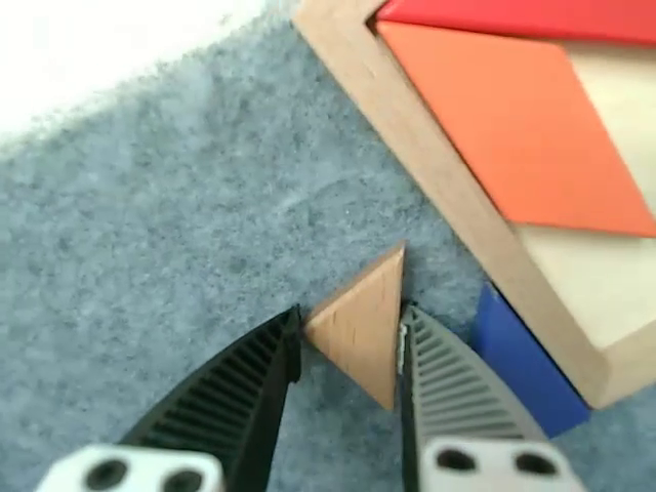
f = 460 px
The small wood-coloured triangle at (361, 321) sits 111 mm from the camera.
The surface at (306, 457) sits 140 mm from the camera.
The z-distance from the camera to the surface at (396, 280) is 107 mm.
Of the surface at (247, 328) and the surface at (192, 418), the one sitting further away is the surface at (247, 328).
From the viewpoint of this photo, the surface at (113, 190) is 108 mm away.
Looking through the camera, the surface at (387, 151) is about 104 mm away.
